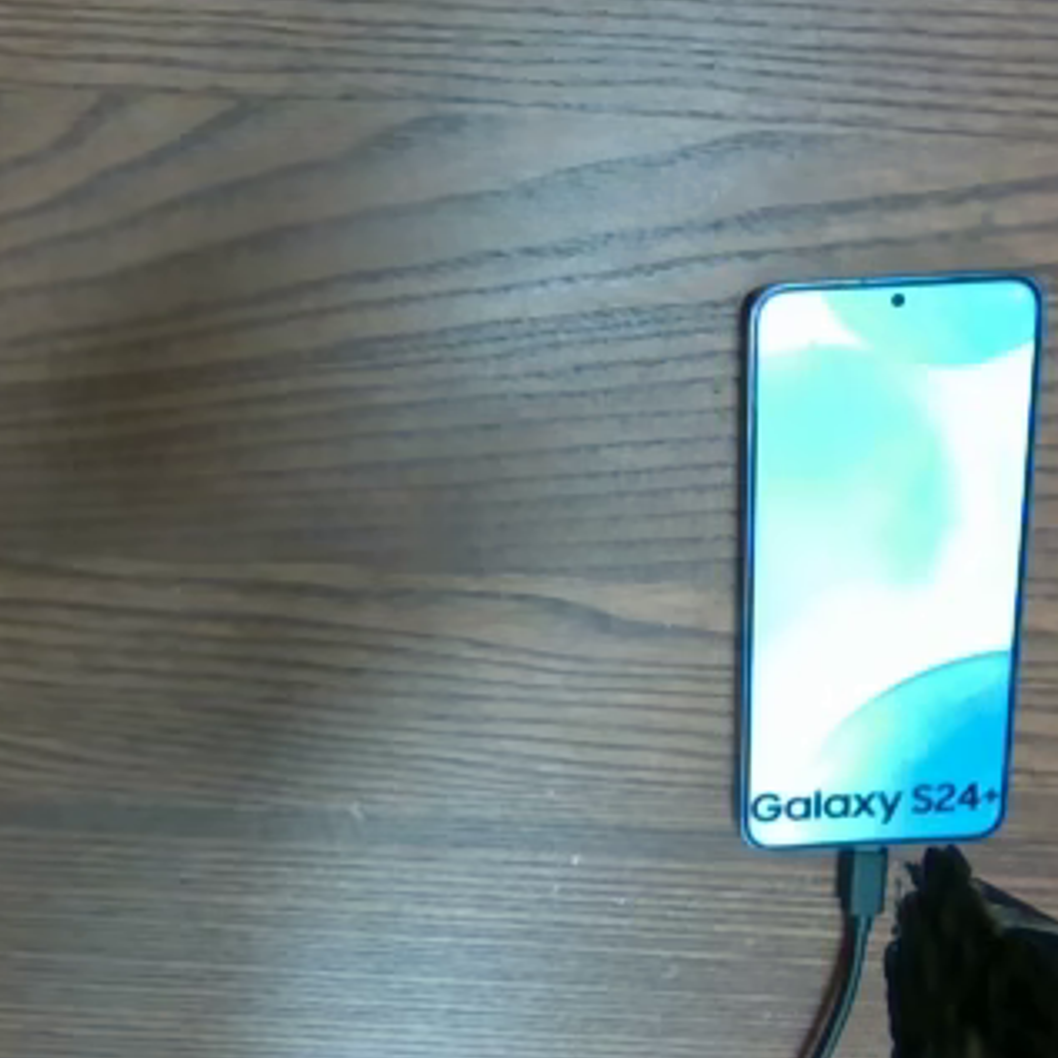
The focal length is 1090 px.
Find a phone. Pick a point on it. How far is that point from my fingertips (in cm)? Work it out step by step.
Where the fingertips would meet: at (385, 923), depth ≈ 9.5 cm
Phone: at (896, 358), depth ≈ 27.7 cm
Ahead = object depth - fingertip depth = 27.7 - 9.5 = 18.2 cm
Right of the fingertips ≈ 12.9 cm
Down from the fingertips ≈ -8.0 cm
Straight-line distance = sqrt(ahead^2 + right^2 + down^2) = sqrt(18.2^2 + 12.9^2 + (-8.0)^2) = 23.7 cm
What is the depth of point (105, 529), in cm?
29.3
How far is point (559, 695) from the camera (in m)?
0.305
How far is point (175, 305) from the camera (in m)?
0.281
